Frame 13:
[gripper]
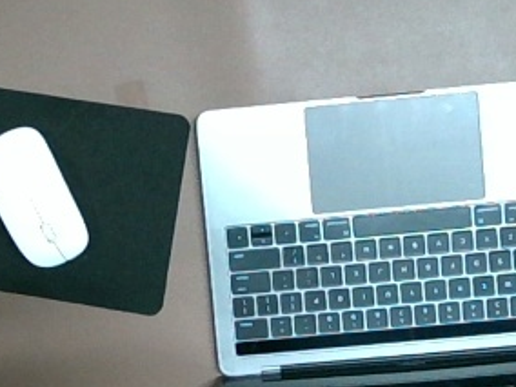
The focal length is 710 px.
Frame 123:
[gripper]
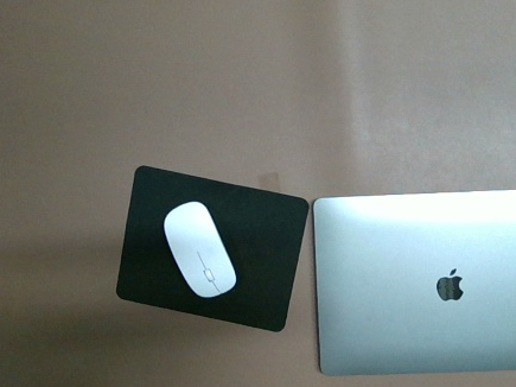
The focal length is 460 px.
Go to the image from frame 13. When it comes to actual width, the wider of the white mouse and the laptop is the laptop.
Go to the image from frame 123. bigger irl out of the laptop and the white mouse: the laptop
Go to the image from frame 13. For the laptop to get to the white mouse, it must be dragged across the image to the left.
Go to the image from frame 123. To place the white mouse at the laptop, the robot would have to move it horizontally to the right in the image.
